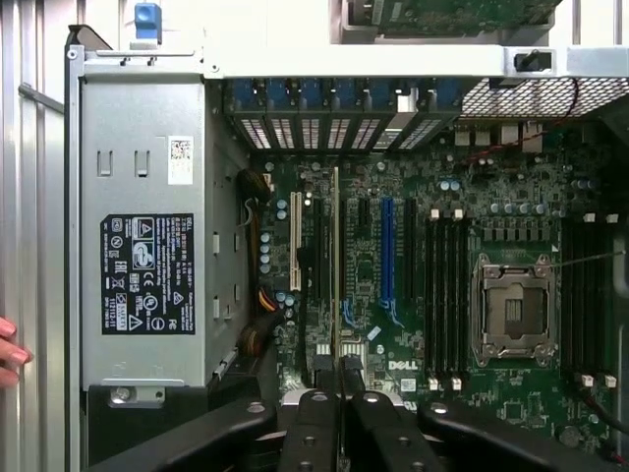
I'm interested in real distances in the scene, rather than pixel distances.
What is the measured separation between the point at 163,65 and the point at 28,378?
1.127 feet

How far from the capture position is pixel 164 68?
0.658 ft

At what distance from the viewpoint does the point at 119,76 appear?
20.2 cm

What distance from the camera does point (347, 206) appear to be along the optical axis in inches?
13.80

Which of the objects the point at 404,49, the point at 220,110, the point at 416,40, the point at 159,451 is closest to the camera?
the point at 159,451

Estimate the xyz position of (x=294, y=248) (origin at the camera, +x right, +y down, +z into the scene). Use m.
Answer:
(-0.016, 0.006, 0.336)

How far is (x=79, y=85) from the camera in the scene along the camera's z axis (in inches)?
7.91

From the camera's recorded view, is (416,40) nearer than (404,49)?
No

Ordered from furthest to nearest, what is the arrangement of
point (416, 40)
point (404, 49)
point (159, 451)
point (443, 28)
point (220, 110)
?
point (416, 40) → point (443, 28) → point (220, 110) → point (404, 49) → point (159, 451)

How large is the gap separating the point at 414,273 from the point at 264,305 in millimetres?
135

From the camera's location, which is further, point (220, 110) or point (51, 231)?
point (51, 231)

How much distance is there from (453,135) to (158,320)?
0.916 feet

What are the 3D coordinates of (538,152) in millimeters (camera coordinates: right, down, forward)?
(205, -80, 351)

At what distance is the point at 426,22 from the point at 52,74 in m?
0.350

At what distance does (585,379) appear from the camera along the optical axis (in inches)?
13.04

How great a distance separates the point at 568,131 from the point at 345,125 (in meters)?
0.217

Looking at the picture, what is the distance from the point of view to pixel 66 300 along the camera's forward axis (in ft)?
0.672

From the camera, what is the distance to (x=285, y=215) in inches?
13.52

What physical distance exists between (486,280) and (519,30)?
0.717 ft

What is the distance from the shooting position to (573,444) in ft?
1.141

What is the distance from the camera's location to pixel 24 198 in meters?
0.367

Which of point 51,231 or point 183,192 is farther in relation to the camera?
point 51,231

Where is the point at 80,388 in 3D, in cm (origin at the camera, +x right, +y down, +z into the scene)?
(-12.4, 7.9, 20.3)
